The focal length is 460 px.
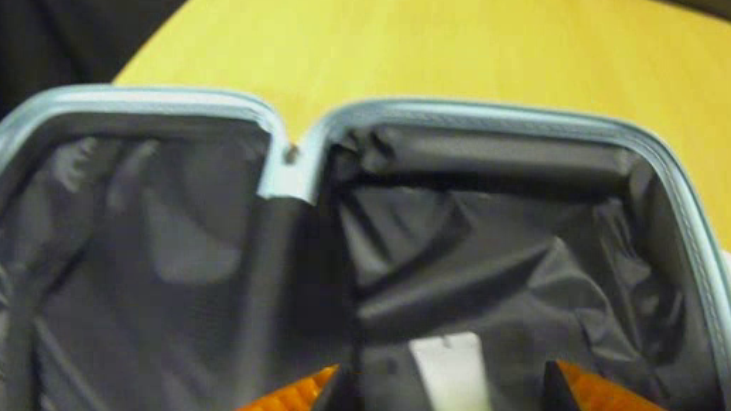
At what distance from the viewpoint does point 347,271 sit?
0.248 metres

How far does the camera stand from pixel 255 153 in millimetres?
270

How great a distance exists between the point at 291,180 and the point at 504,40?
0.325 meters

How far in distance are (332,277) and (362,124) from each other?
102mm

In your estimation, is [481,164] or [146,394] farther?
[481,164]

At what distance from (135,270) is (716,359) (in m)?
0.318

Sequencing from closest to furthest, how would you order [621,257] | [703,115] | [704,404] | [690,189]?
[704,404] → [690,189] → [621,257] → [703,115]

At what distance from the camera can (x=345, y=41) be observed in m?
0.425

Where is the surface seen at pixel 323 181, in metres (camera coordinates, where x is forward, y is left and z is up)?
(0.244, 0.023, 0.015)

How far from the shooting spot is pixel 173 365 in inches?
7.97

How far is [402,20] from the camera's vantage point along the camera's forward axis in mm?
447

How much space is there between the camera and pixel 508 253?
10.39 inches

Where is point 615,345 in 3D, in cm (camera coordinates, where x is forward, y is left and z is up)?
(22.2, -14.1, -9.5)

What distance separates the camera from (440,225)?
0.279 m

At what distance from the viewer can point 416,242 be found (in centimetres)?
27.3

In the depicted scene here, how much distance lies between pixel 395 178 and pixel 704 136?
1.067ft

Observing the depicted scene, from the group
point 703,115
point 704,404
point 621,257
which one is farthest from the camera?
point 703,115

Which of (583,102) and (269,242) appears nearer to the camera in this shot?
(269,242)

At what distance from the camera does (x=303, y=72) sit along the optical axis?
0.395 m

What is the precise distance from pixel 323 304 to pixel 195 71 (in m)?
0.314

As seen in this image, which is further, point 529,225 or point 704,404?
point 529,225

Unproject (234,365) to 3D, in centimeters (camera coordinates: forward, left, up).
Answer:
(17.2, 5.7, -7.4)

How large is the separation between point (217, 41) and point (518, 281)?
0.392m
